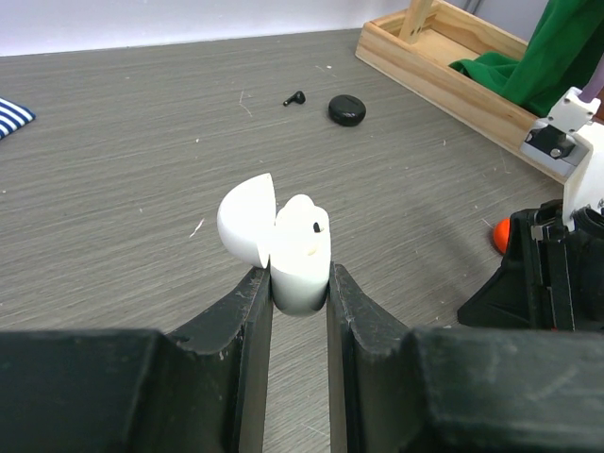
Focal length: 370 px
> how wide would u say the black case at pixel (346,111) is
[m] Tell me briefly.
The black case at pixel (346,111) is roughly 0.048 m across.
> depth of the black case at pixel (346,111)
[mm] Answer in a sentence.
From where the picture was taken, the black case at pixel (346,111) is about 465 mm away.
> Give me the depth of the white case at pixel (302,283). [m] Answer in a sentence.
The estimated depth of the white case at pixel (302,283) from the camera is 0.117 m.
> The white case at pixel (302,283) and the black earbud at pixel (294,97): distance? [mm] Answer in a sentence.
Measured in 3D, the distance from the white case at pixel (302,283) to the black earbud at pixel (294,97) is 414 mm.
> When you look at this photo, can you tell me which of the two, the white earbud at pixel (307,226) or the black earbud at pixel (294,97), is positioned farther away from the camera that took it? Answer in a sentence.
As for the white earbud at pixel (307,226) and the black earbud at pixel (294,97), the farther away is the black earbud.
